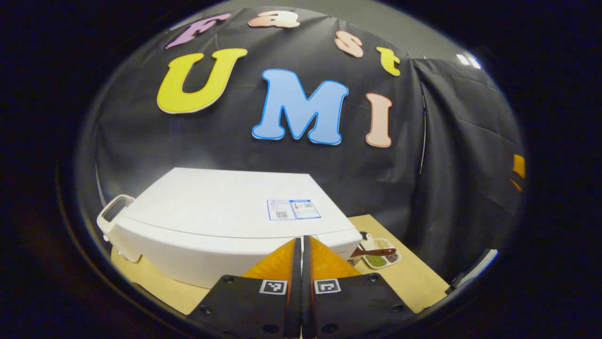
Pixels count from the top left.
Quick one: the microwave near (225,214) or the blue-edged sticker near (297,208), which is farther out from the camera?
the blue-edged sticker

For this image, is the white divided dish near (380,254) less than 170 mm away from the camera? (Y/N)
N

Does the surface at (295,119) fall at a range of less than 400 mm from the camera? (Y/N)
N

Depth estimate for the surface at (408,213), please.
approx. 763 mm

